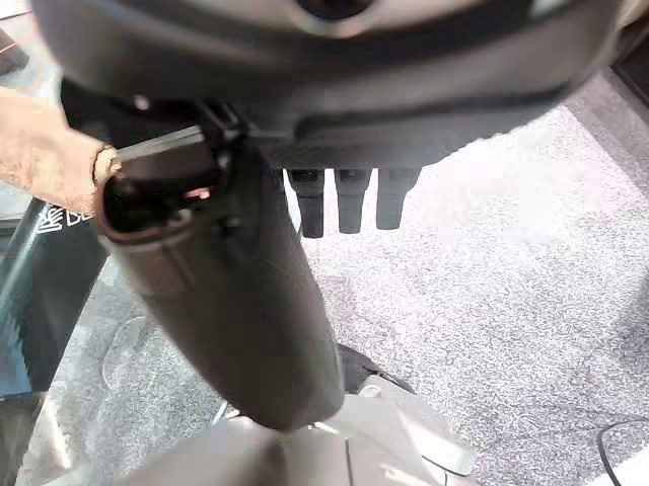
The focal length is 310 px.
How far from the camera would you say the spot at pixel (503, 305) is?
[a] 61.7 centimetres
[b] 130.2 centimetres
[a] 61.7 centimetres
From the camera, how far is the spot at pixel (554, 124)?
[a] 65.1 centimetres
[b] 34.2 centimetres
[a] 65.1 centimetres
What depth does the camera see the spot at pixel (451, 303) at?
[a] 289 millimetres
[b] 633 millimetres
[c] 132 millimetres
[b] 633 millimetres
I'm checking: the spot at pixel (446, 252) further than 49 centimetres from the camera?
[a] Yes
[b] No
[a] Yes
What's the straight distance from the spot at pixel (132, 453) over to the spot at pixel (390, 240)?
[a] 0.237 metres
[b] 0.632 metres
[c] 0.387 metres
[b] 0.632 metres
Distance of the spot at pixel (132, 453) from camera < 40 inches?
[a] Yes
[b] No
[a] Yes
